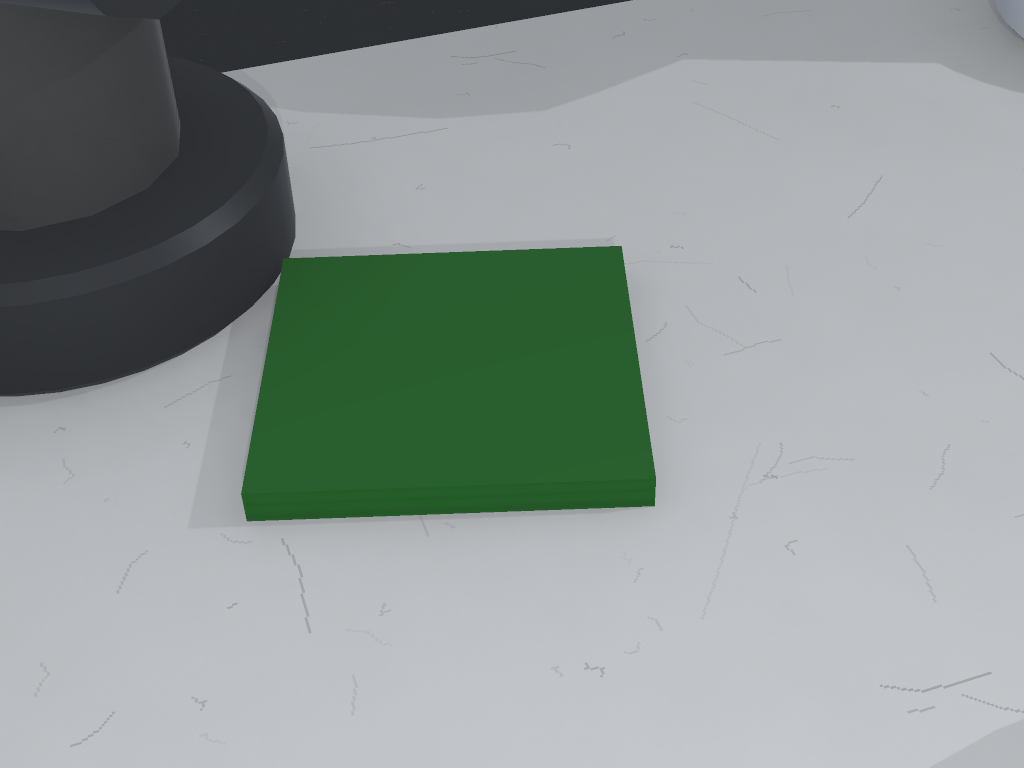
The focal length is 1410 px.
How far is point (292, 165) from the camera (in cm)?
45.0
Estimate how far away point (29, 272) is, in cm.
34.6
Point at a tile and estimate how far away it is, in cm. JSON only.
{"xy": [450, 387], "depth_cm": 34.8}
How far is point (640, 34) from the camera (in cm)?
51.5
